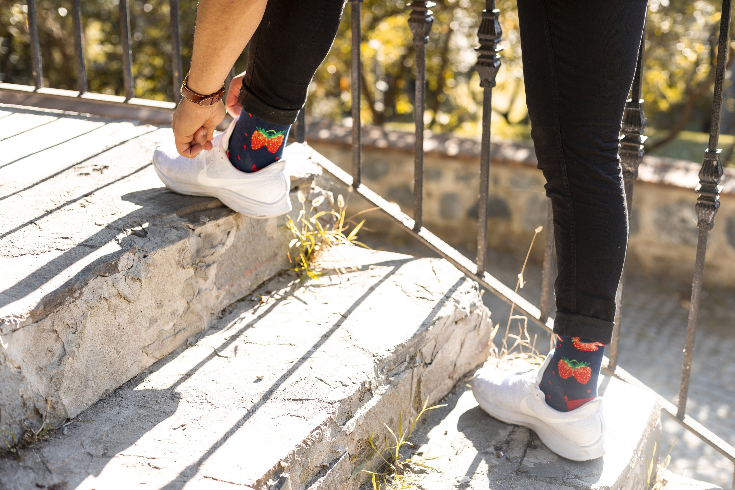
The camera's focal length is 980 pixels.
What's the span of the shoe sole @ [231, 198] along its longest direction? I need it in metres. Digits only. 0.3
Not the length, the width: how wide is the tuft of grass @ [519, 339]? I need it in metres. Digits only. 0.1
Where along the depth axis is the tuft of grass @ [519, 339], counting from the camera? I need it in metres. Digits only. 2.2
